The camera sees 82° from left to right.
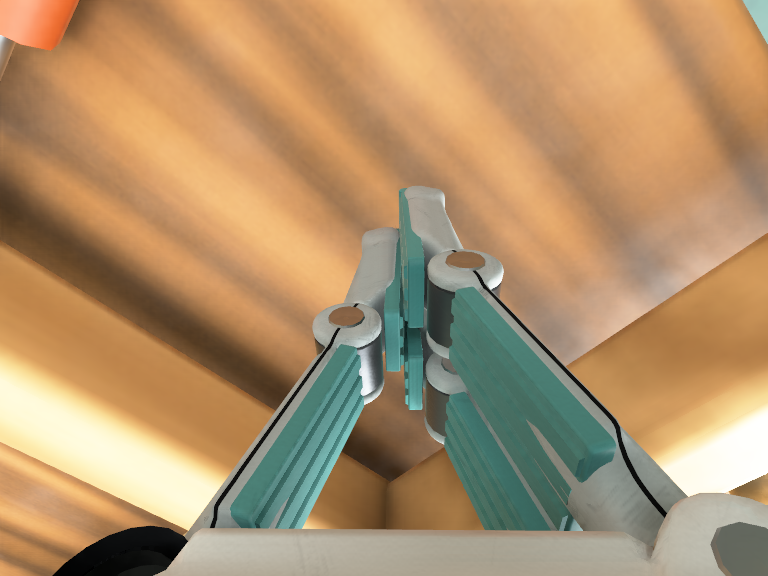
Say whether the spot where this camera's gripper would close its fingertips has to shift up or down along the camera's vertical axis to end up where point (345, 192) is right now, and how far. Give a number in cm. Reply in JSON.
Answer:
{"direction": "up", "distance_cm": 3.2}

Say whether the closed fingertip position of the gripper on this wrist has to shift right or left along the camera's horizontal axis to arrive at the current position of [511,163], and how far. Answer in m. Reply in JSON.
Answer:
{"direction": "right", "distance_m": 0.039}

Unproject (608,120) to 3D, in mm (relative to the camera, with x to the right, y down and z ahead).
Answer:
(75, -56, 147)

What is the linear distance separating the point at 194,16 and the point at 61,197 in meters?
0.09

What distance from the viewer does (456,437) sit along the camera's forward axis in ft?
0.30

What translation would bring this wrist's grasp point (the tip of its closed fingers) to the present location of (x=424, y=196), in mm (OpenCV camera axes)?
(6, -22, -9)

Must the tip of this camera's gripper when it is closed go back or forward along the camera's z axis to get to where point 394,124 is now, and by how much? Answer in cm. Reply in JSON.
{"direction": "forward", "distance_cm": 1.9}

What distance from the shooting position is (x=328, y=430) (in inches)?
3.10

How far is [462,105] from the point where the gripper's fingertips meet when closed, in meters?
0.06

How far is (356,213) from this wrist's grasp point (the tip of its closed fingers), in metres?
0.05

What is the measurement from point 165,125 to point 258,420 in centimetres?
11.2

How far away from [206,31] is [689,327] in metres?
0.17

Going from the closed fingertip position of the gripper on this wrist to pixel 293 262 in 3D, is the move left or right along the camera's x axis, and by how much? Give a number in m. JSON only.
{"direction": "left", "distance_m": 0.042}

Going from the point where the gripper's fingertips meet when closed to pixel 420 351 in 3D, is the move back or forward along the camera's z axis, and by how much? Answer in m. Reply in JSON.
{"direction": "back", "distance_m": 0.024}

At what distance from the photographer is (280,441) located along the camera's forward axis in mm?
68

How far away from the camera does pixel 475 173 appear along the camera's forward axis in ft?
0.51

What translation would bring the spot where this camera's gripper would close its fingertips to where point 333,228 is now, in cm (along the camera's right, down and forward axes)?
(-2.5, -1.9, 3.8)

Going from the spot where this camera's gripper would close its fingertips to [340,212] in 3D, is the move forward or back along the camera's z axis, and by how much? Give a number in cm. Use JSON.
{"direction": "forward", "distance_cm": 3.5}

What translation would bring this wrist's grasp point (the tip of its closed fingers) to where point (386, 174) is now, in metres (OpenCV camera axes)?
(-0.005, -0.037, 0.027)

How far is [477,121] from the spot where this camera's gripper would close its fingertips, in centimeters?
6.1
